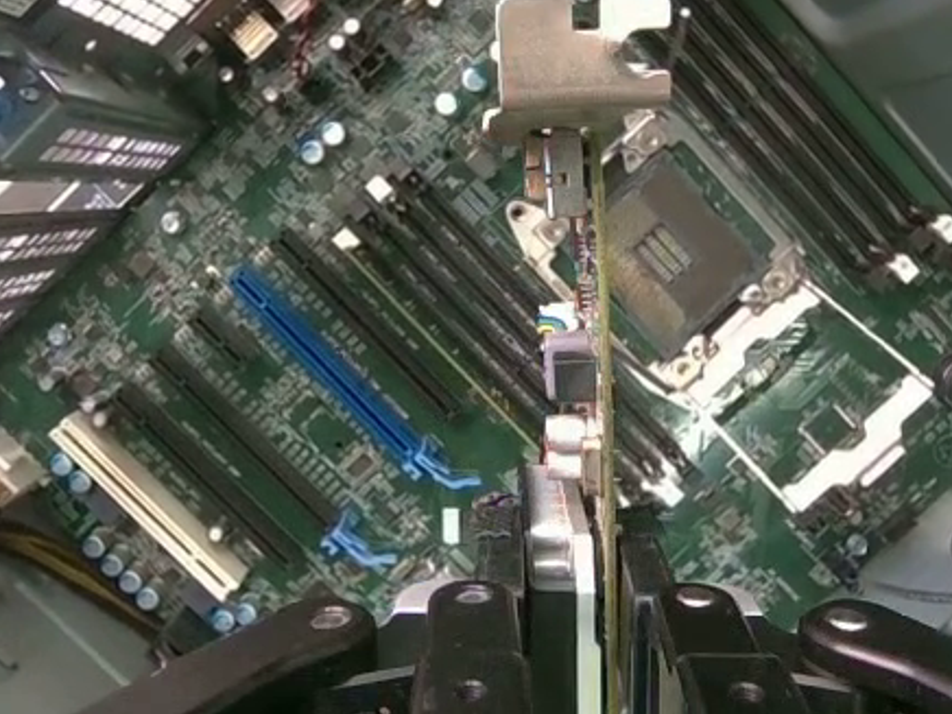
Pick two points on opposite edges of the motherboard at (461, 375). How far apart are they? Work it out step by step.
Actual span ≈ 30.5 cm
Edge pixels: (212, 621), (805, 38)
Span in pixels = √((805 − 212)² + (621 − 38)²) = 832 px
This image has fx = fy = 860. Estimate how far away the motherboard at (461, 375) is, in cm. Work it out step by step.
Depth = focal length × actual span / span in pixels = 860 × 30.5 / 832 = 31.5 cm
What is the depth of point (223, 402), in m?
0.313
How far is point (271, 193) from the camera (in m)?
0.307
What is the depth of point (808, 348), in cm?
31.9
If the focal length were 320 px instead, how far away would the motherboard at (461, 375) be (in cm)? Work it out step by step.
Depth = focal length × actual span / span in pixels = 320 × 30.5 / 832 = 11.7 cm
